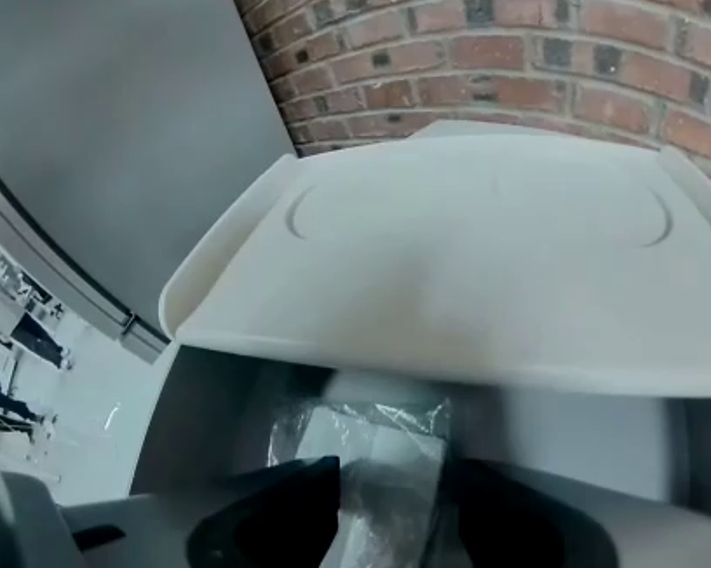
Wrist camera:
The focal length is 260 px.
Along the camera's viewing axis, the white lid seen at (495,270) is 3.0in out.
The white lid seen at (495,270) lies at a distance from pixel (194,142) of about 22.4in.
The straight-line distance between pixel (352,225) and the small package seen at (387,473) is 4.1in.
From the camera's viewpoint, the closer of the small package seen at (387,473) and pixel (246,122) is the small package seen at (387,473).
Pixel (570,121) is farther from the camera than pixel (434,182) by 6.4in.
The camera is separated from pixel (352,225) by 4.5in.
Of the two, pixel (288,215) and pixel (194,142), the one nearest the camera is pixel (288,215).
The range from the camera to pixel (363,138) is 22.3in.
